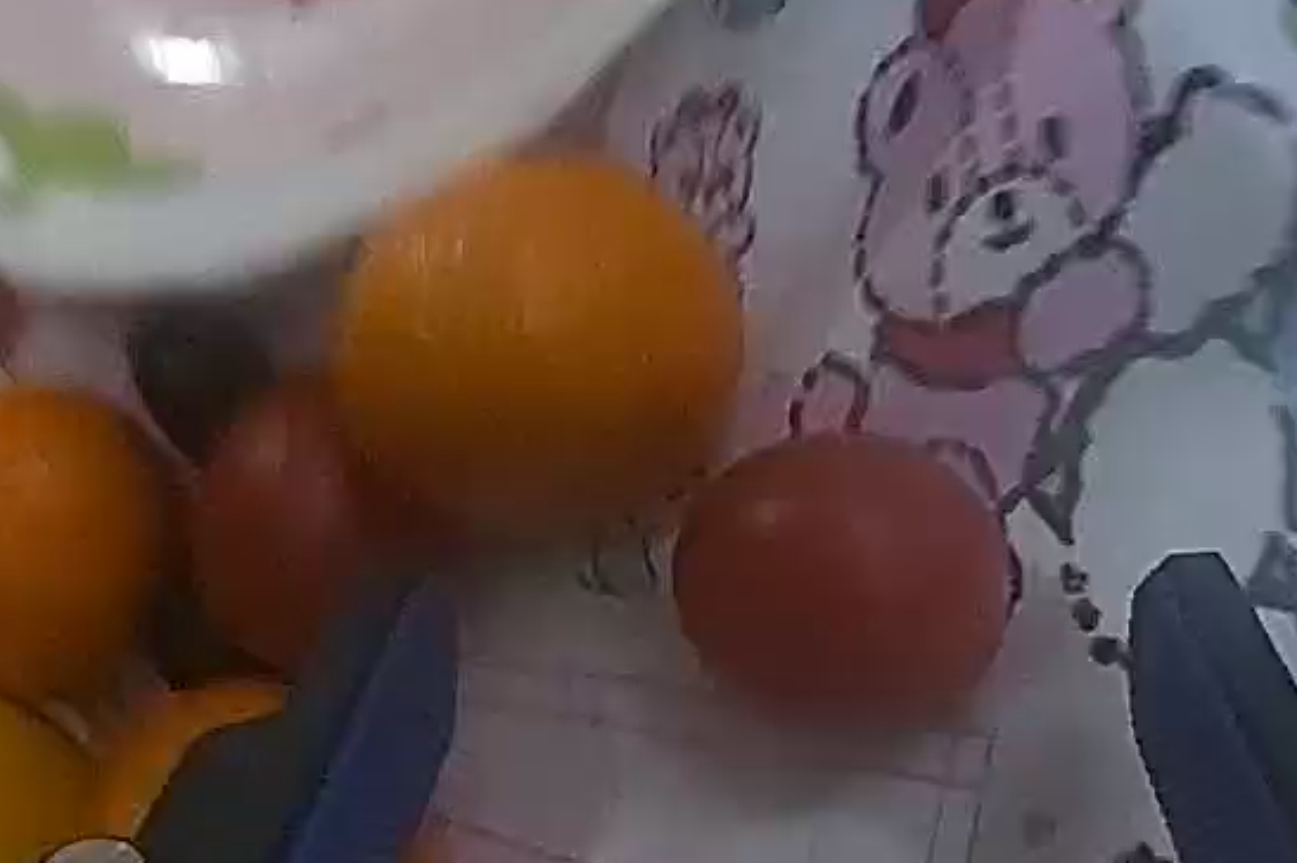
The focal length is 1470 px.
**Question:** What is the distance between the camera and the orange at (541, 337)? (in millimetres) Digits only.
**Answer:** 140

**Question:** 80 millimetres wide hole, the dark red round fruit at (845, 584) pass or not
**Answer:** yes

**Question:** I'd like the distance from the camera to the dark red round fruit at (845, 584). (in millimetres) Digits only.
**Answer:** 135

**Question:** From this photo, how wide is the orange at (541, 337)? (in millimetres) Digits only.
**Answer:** 43

